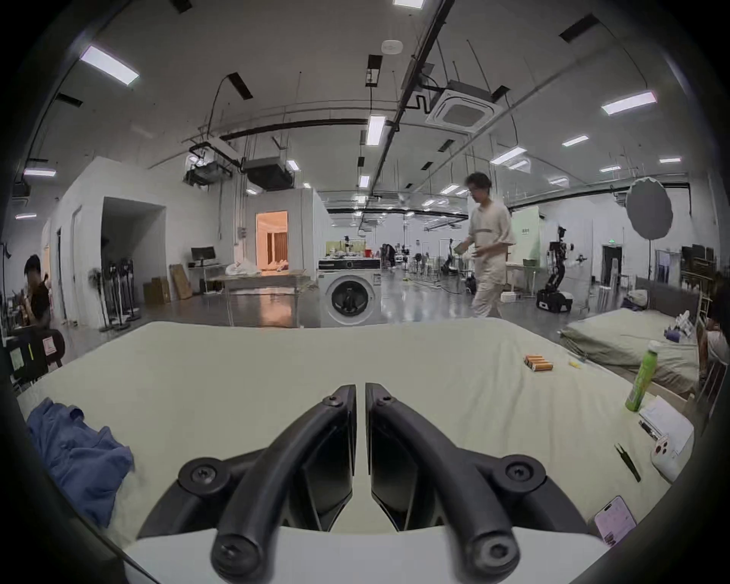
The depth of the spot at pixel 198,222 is 4723 mm.
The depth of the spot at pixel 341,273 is 1937 mm.
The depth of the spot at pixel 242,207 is 5798 mm.
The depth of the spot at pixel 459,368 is 560 mm.
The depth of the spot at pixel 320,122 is 3507 mm.
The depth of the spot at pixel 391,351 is 699 mm.
